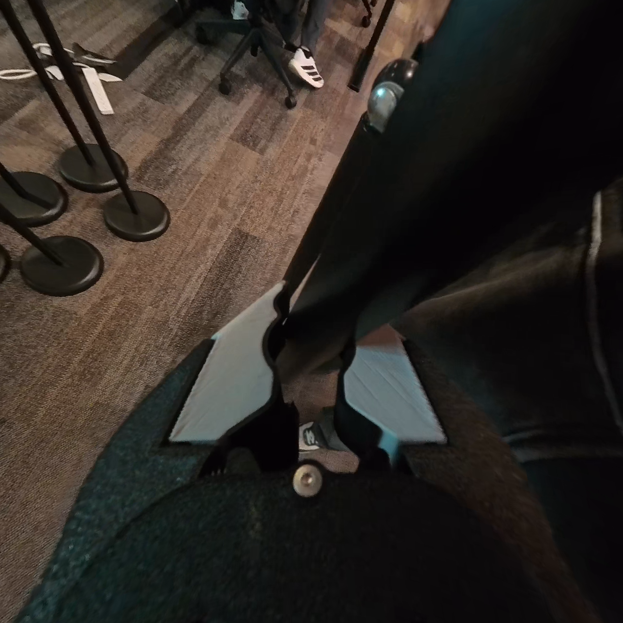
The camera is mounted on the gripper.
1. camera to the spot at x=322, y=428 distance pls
About 38 in.
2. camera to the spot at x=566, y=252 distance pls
About 7 in.
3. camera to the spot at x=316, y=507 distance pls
About 2 in.
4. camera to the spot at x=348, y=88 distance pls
About 74 in.
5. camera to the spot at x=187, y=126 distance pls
About 54 in.
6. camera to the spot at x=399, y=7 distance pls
About 98 in.
